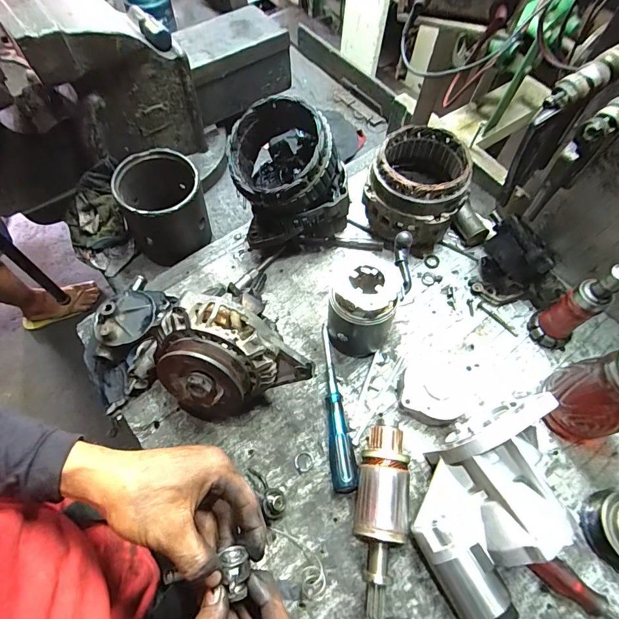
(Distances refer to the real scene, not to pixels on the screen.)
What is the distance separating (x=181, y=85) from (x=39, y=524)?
0.547 meters

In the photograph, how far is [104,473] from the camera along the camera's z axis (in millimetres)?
270

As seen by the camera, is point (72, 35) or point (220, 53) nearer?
point (72, 35)

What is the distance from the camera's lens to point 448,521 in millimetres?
354

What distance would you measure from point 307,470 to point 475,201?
1.572ft

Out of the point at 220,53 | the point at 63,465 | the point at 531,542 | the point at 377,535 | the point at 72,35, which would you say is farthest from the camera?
the point at 220,53

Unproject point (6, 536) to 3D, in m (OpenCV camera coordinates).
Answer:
(-0.220, 0.165, 0.262)

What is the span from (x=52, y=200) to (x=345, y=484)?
0.563 meters

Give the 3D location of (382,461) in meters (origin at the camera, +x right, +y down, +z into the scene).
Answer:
(0.074, 0.154, 0.380)

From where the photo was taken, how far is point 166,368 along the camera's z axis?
374 mm

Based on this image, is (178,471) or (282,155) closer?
(178,471)

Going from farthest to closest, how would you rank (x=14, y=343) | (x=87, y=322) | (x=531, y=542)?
1. (x=14, y=343)
2. (x=87, y=322)
3. (x=531, y=542)

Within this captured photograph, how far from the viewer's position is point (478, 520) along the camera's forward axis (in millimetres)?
350

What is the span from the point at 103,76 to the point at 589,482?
741mm

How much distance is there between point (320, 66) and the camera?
2.537 feet

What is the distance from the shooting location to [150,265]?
57.9cm

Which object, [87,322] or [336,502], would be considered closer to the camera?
[336,502]

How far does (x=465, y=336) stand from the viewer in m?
0.503

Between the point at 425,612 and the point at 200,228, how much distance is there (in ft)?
1.733

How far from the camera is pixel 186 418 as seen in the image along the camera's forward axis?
0.442 meters

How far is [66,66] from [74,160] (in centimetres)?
14.7

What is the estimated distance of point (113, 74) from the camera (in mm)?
467

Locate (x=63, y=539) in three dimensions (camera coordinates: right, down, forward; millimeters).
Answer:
(-211, 197, 311)
